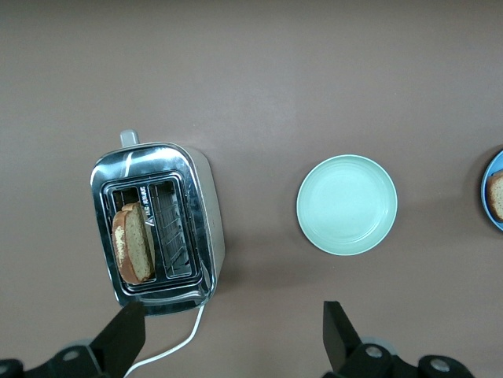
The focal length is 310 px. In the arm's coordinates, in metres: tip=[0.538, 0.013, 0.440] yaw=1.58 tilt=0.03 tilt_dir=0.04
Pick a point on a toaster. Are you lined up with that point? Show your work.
Toaster: pixel (163, 176)
Where the gripper would land: (248, 196)
Gap right in the image ≈ -0.114 m
Gap up in the image ≈ 0.055 m
Image right, in the arm's axes = (cos(yaw), sin(yaw)) = (cos(1.58), sin(1.58)) = (-0.009, 1.000)
Image up, in the arm's axes = (-sin(yaw), cos(yaw)) = (-1.000, -0.009)
Move = gap right × image right + gap up × image up = -0.114 × (-0.009, 1.000) + 0.055 × (-1.000, -0.009) = (-0.054, -0.114) m
New position = tip + move = (0.538, 0.013) + (-0.054, -0.114) = (0.484, -0.101) m
Length of the move = √((-0.054)² + (-0.114)²) = 0.126 m
Lined up (within 0.02 m)? 0.126 ≥ 0.02, so no
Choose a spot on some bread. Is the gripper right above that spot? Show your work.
Bread: pixel (134, 248)
Where the gripper would land: (248, 196)
Gap right in the image ≈ -0.149 m
Gap up in the image ≈ -0.038 m
Image right, in the arm's axes = (cos(yaw), sin(yaw)) = (cos(1.58), sin(1.58)) = (-0.009, 1.000)
Image up, in the arm's axes = (-sin(yaw), cos(yaw)) = (-1.000, -0.009)
Move = gap right × image right + gap up × image up = -0.149 × (-0.009, 1.000) + (-0.038) × (-1.000, -0.009) = (0.039, -0.149) m
New position = tip + move = (0.538, 0.013) + (0.039, -0.149) = (0.577, -0.136) m
Length of the move = √(0.039² + (-0.149)²) = 0.154 m
Lined up (within 0.02 m)? 0.154 ≥ 0.02, so no
